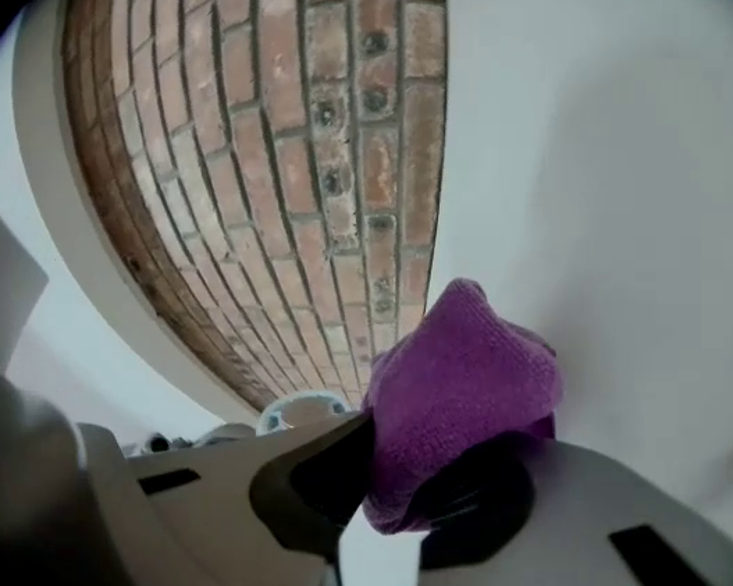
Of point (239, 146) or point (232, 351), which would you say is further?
point (232, 351)

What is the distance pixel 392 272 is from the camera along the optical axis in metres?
0.383

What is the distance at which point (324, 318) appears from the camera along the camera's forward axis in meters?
0.468

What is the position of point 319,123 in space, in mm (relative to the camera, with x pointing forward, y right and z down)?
(240, -68, -224)

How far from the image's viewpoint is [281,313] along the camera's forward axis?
467 mm

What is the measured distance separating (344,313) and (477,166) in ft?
1.208

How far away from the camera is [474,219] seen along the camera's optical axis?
7.93 inches

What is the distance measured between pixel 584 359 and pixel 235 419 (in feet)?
3.234

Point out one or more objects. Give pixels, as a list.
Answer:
- fan (299, 412)

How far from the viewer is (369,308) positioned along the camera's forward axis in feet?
1.460

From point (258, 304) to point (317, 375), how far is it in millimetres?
317

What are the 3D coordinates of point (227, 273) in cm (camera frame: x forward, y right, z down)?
(39.9, -28.4, -4.2)

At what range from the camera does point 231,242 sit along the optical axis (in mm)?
355

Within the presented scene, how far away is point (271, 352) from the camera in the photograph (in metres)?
0.570

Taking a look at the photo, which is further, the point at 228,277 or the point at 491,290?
the point at 228,277

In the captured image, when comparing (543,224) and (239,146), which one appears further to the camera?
(239,146)

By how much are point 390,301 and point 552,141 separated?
0.369 meters

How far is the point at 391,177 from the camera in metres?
0.280
